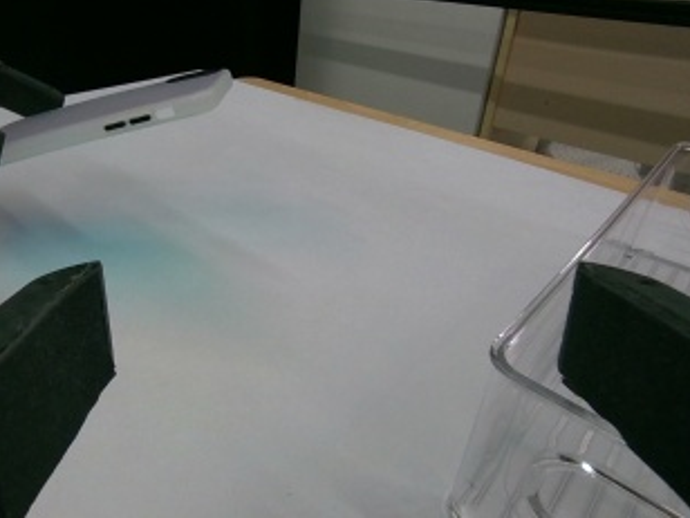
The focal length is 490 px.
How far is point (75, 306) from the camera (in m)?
0.08
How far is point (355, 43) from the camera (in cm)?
167.5
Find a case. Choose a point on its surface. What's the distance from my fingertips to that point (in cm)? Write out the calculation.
Where the fingertips would meet: pixel (328, 276), depth ≈ 11.2 cm
Case: pixel (108, 117), depth ≈ 23.4 cm
Ahead = object depth - fingertip depth = 23.4 - 11.2 = 12.2 cm
Right of the fingertips ≈ -9.6 cm
Down from the fingertips ≈ -6.9 cm
Straight-line distance = √(ahead² + right² + down²) = √(12.2² + (-9.6)² + (-6.9)²) = 17.0 cm
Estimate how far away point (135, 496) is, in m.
0.17
